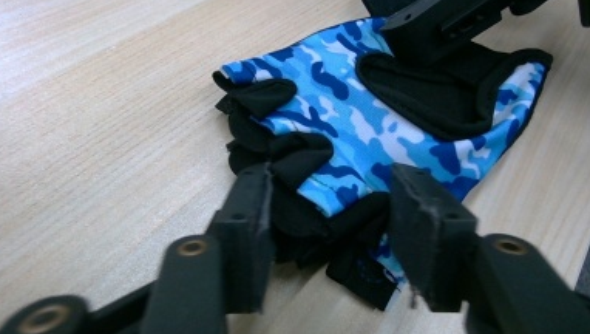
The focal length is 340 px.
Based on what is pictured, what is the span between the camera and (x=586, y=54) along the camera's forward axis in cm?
18.5

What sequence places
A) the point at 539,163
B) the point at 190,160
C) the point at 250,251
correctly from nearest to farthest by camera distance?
the point at 250,251 < the point at 190,160 < the point at 539,163

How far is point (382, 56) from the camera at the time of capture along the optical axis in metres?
0.133

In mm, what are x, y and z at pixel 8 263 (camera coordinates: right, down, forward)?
(-79, 27, 94)

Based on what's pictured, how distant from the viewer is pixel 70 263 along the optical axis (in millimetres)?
96

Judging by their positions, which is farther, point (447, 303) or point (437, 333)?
point (437, 333)

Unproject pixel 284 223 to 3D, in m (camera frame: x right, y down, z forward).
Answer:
(-0.002, 0.014, 0.085)

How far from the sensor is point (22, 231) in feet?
0.323

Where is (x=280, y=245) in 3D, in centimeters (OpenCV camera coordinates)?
(-0.4, 2.3, 9.8)

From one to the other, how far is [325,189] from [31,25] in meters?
0.135

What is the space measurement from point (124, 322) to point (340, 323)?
0.210ft

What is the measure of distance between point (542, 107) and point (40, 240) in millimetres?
209

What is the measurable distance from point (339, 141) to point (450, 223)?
0.156 feet

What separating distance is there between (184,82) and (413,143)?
89 millimetres

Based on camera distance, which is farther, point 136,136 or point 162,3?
point 162,3

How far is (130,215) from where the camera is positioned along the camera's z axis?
0.105 metres

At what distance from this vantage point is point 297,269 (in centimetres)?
10.5

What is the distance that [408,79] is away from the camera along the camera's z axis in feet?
0.433

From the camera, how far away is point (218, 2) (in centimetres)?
15.7

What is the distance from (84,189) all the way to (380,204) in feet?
0.298

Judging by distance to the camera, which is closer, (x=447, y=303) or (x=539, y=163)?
(x=447, y=303)

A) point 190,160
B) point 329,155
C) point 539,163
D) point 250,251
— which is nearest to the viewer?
point 250,251

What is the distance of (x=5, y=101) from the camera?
0.383ft
